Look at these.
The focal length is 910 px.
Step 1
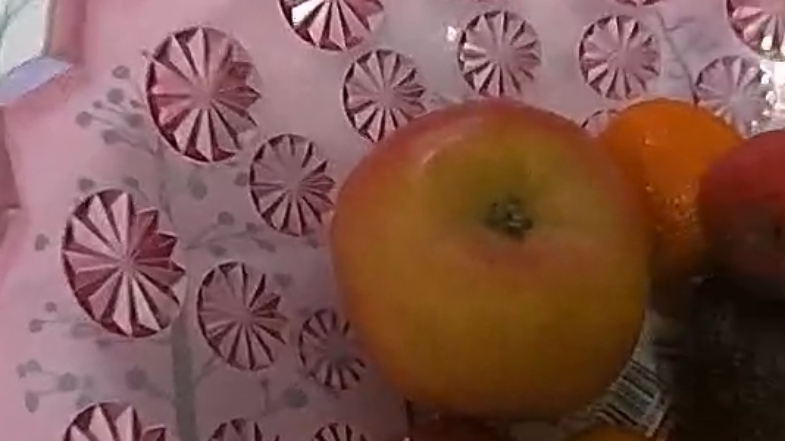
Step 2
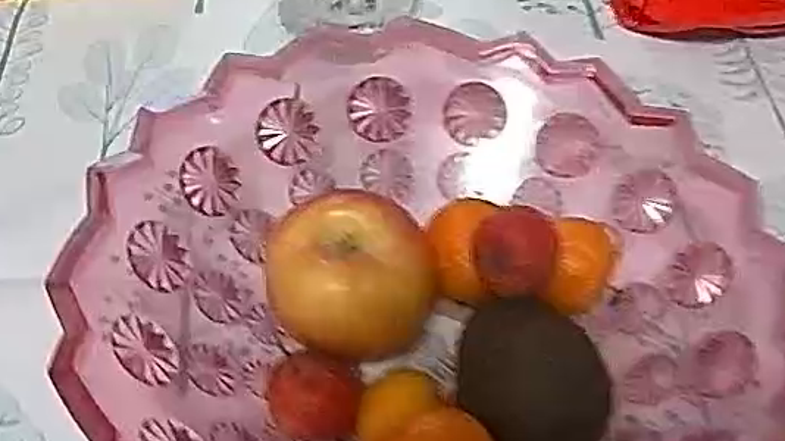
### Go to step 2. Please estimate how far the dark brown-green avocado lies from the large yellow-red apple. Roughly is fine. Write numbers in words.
seventy-seven millimetres

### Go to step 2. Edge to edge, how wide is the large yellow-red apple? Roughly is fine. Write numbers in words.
sixty-four millimetres

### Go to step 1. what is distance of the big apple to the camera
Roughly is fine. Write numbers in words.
one hundred sixty-one millimetres

